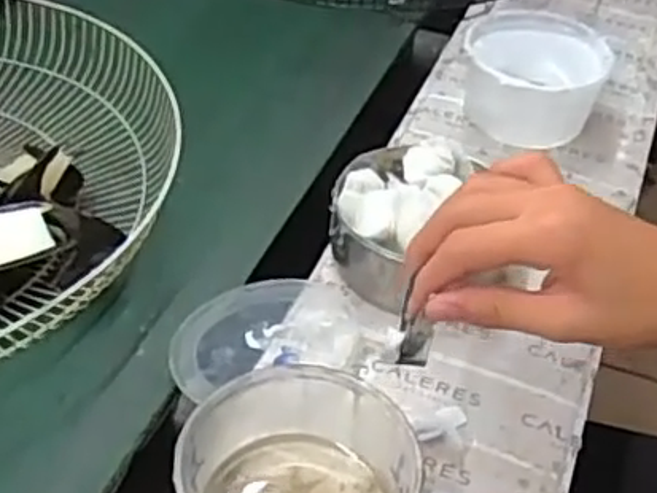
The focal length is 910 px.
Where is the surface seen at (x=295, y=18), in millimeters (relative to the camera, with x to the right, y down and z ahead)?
(-31, -209, 849)

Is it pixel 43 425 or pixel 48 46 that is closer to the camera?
pixel 43 425

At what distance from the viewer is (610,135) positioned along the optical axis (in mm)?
777

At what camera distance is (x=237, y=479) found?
1.639 feet

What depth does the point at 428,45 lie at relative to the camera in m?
0.92

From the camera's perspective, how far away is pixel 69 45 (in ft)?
2.53

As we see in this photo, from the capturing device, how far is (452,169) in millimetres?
630

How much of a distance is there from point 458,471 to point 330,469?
7.4 cm

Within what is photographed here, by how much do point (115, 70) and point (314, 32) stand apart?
200 mm

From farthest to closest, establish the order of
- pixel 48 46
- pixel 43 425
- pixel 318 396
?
pixel 48 46 > pixel 43 425 > pixel 318 396

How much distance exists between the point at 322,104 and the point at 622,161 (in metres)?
0.26

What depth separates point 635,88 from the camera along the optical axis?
840 mm

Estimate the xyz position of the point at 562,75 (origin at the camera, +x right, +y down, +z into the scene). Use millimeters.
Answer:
(185, -135, 731)

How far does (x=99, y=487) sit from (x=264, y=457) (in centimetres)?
9.7

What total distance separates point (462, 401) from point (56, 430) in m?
0.25

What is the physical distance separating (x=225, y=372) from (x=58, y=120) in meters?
0.32

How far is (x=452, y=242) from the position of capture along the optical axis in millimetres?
427

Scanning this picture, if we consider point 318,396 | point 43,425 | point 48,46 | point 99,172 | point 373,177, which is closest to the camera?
point 318,396

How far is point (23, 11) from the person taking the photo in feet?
2.57

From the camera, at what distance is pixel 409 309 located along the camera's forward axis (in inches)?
17.93

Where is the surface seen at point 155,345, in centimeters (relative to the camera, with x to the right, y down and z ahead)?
(-11.2, 6.4, 58.8)

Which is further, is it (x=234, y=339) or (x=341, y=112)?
(x=341, y=112)
